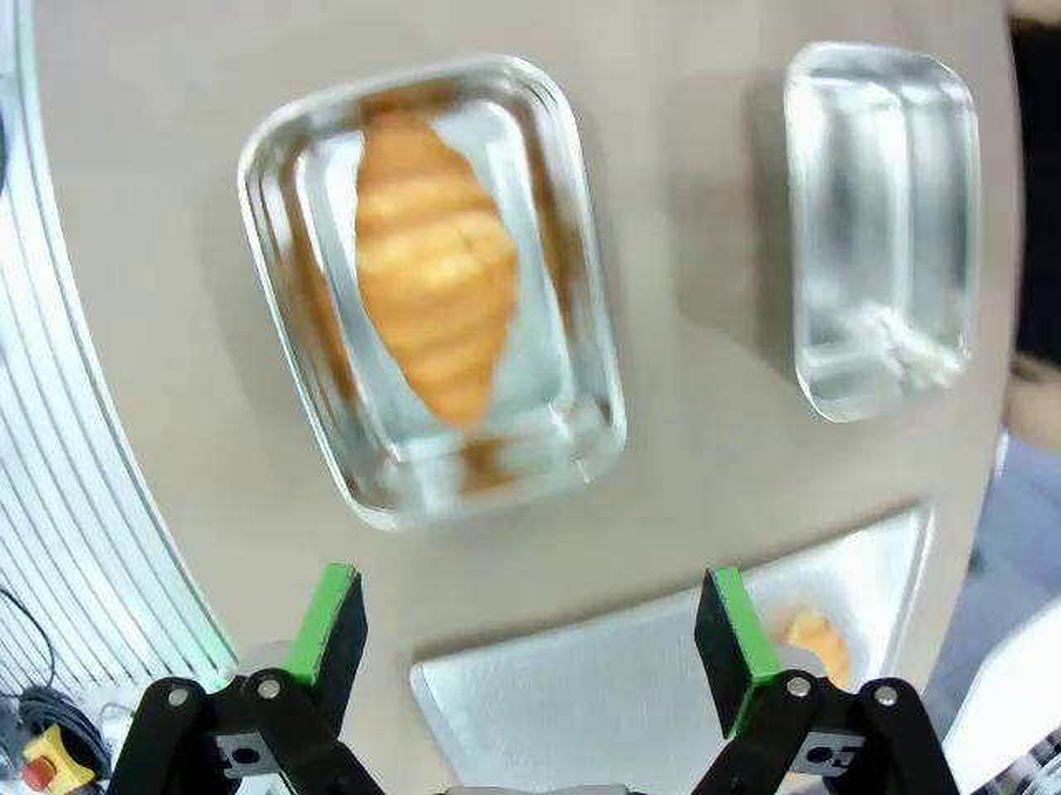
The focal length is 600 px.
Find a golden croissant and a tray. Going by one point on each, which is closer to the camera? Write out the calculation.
Golden croissant: pixel (436, 249), depth ~ 22.7 cm
Tray: pixel (406, 471), depth ~ 28.6 cm
Comparison: 22.7 < 28.6
Answer: golden croissant
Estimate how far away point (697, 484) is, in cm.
34.9
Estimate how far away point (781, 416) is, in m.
0.341
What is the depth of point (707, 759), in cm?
47.1
